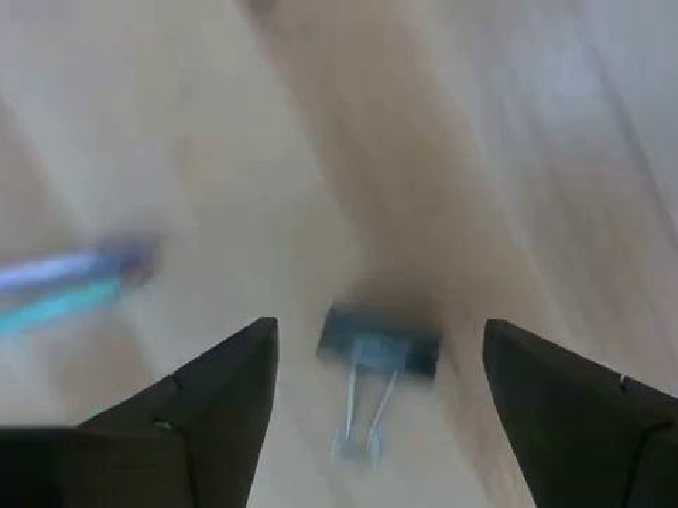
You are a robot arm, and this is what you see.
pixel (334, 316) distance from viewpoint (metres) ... 0.140
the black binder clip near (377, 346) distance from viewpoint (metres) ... 0.136
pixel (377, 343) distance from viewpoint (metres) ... 0.136
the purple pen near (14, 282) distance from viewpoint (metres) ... 0.162
